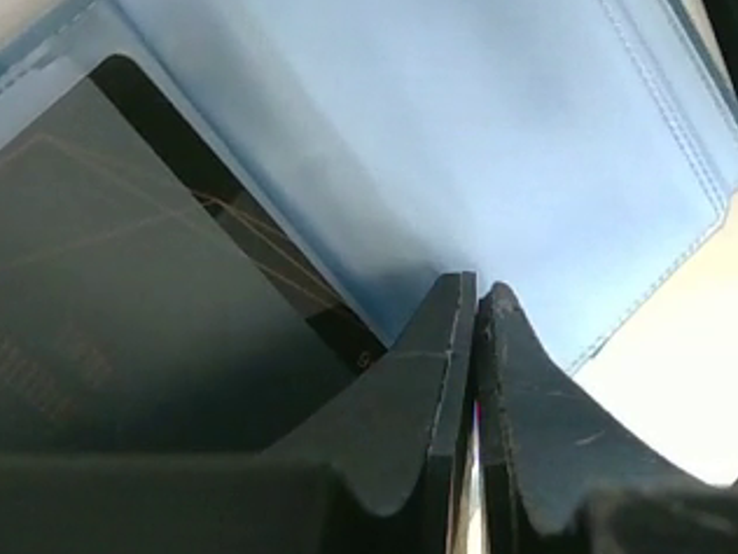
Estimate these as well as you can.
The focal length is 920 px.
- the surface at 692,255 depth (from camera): 180 millimetres.
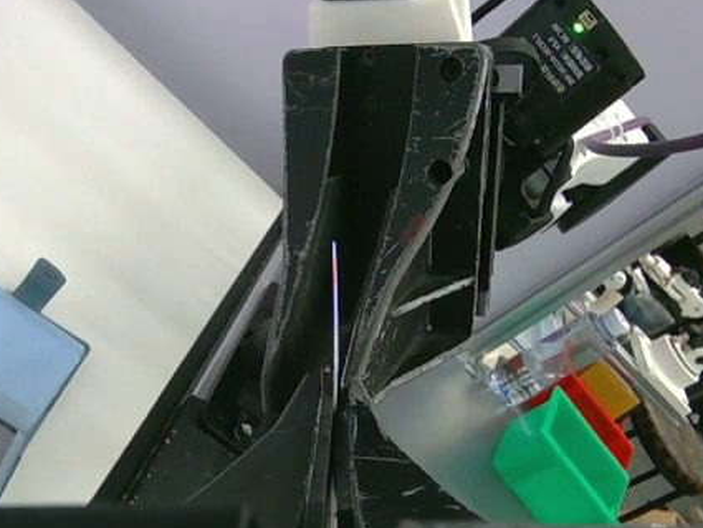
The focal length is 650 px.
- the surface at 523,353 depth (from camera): 851 millimetres.
